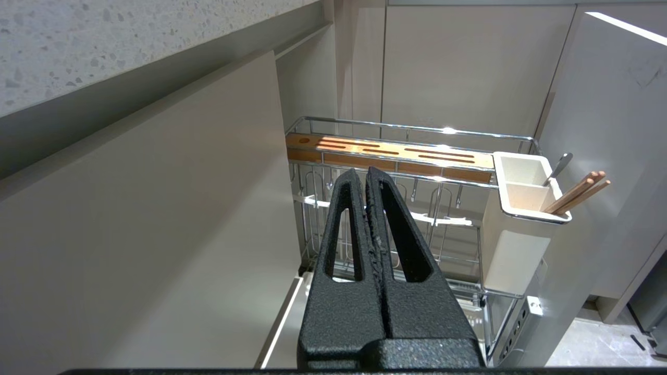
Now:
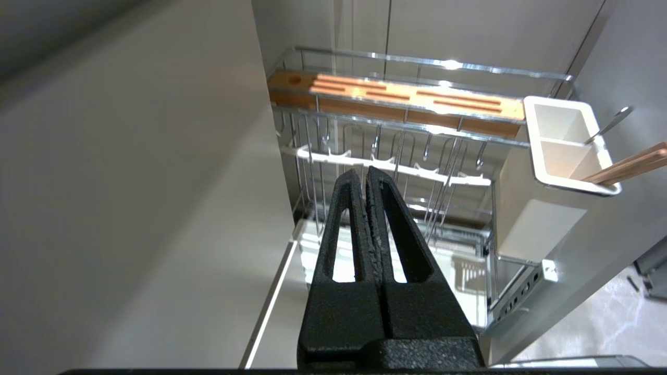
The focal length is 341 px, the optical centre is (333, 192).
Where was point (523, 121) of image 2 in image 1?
[492, 169]
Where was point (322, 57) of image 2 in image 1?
[327, 124]
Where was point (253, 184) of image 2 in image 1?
[269, 211]
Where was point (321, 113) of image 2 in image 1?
[326, 164]
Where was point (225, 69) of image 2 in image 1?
[256, 117]
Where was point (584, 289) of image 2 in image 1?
[564, 318]
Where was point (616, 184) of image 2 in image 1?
[567, 213]
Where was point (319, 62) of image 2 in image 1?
[324, 129]
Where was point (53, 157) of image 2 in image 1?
[157, 149]
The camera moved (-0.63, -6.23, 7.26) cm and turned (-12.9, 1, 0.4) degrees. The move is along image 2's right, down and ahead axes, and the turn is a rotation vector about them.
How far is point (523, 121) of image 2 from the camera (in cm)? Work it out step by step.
Same point in image 1: (492, 169)
Lens distortion: small
With the camera's turn undone = (492, 169) rotated by (12.9, -1, -0.4) degrees = (491, 89)
Shift in x = 491 - 523 = -32 px
Pixels from centre = 491 - 333 = 158 px
Depth = (focal length × move right - pixels from centre × move ahead) / shift = (341 × (-0.63) - 158 × 7.26) / (-32) = (-214.83 - 1147.08) / (-32) = -1361.91 / (-32) = 42.6 cm
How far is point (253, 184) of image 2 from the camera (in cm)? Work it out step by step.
Same point in image 1: (269, 211)
Lens distortion: small
With the camera's turn undone = (269, 211) rotated by (12.9, -1, -0.4) degrees = (262, 134)
Shift in y = 134 - 184 = -50 px
Pixels from centre = 134 - 192 = -58 px
Depth = (focal length × move down - pixels from centre × move ahead) / shift = (341 × (-6.23) - (-58) × 7.26) / (-50) = (-2124.43 - (-421.08)) / (-50) = -1703.35 / (-50) = 34.1 cm
